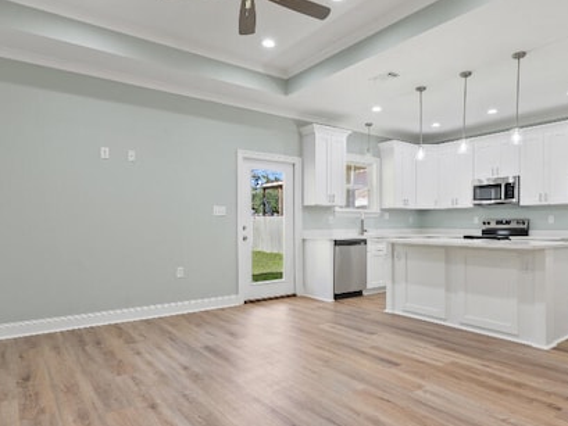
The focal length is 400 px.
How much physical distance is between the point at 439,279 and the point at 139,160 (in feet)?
12.3

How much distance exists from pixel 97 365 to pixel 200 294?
2.02 metres

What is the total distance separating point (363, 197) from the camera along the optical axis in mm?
7065

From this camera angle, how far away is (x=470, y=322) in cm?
389

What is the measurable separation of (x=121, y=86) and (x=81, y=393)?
3421 mm

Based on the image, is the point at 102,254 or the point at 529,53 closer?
the point at 529,53

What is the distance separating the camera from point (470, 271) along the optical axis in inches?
154

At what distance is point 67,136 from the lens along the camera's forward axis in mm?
4610

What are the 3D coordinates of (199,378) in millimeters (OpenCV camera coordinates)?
(-602, 1216, 2997)

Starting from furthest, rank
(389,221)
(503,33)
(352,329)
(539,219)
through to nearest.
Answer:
1. (389,221)
2. (539,219)
3. (352,329)
4. (503,33)

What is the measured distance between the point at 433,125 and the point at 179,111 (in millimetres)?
4217

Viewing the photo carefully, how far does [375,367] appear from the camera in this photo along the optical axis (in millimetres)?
3027

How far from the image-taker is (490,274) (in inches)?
146

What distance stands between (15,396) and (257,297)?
10.8ft

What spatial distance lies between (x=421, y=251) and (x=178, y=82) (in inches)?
140

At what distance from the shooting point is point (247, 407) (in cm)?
248

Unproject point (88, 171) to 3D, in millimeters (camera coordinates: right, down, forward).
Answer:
(-2114, -453, 4699)

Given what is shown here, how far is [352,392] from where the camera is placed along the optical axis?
260 cm

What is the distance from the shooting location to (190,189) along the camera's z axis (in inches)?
209

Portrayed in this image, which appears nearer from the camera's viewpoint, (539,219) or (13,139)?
(13,139)

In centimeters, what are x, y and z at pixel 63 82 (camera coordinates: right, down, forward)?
(-230, -138, 459)

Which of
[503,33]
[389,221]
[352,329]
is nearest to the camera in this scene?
[503,33]

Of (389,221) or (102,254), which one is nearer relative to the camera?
(102,254)
